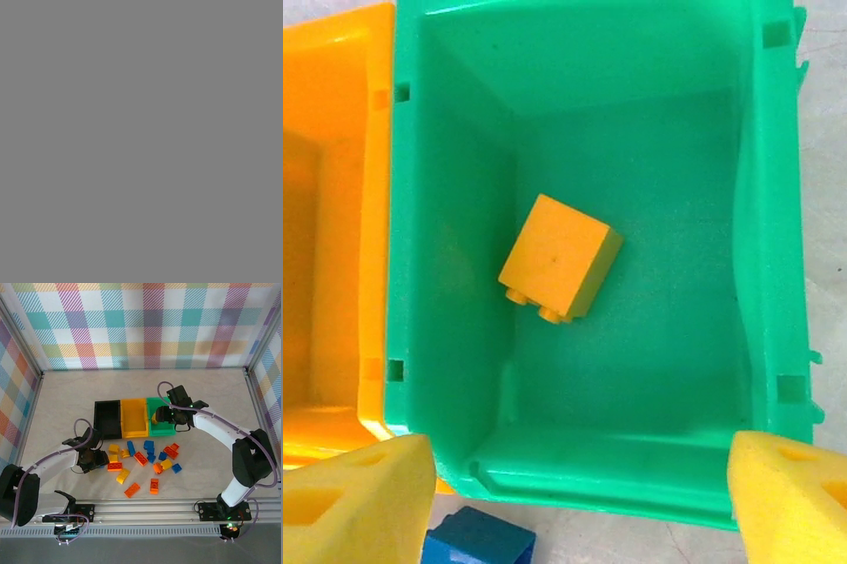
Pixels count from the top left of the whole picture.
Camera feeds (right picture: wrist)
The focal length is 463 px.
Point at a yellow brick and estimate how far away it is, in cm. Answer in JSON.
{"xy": [557, 258], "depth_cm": 17.6}
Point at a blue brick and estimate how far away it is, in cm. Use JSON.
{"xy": [478, 539], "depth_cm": 19.7}
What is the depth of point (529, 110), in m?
0.21
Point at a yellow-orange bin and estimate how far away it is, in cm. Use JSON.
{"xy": [344, 235], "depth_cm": 24.6}
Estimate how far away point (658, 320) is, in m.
0.20
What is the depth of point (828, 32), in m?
0.18
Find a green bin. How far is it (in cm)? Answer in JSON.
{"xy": [772, 235], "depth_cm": 11.4}
